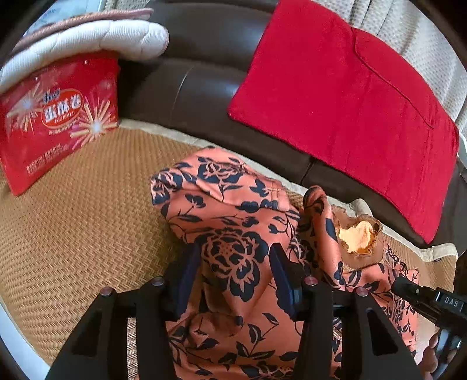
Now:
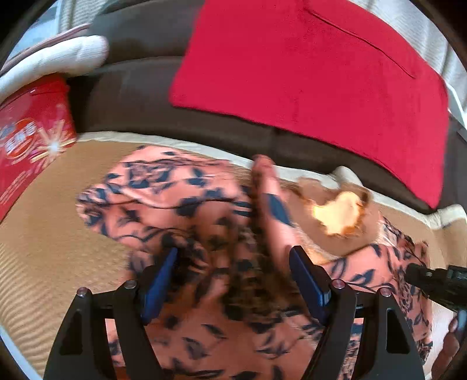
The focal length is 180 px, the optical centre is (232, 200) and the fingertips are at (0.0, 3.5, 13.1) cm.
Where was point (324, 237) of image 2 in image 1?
[345, 253]
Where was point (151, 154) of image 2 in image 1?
[219, 156]
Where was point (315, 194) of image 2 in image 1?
[342, 220]
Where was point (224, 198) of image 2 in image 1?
[279, 209]
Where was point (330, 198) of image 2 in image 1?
[351, 224]
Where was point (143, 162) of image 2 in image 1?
[212, 161]
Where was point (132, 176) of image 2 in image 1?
[205, 170]
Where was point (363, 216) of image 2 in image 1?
[373, 241]
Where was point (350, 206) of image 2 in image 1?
[364, 232]
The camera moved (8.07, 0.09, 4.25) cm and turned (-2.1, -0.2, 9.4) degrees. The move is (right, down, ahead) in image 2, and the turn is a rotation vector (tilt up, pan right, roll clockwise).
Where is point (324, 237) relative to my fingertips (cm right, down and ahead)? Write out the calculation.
In image 1: (345, 253)
Lens distortion: too large to triangulate
Estimated depth ≈ 20.1 cm
Right of the camera ≈ 11.5 cm
Down from the camera ≈ 4.6 cm
From the fingertips = (right, down, depth) - fingertips = (11.5, 4.6, 20.1) - (0.0, 3.5, 13.1) = (11.5, 1.1, 7.0) cm
If I closed now, would that point be between the fingertips? no
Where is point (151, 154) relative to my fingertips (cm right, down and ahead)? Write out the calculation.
In image 1: (219, 156)
Lens distortion: too large to triangulate
Estimated depth ≈ 22.2 cm
Right of the camera ≈ -11.1 cm
Down from the camera ≈ -6.3 cm
From the fingertips = (right, down, depth) - fingertips = (-11.1, -6.3, 22.2) - (0.0, 3.5, 13.1) = (-11.1, -9.8, 9.1) cm
If I closed now, would that point be between the fingertips? no
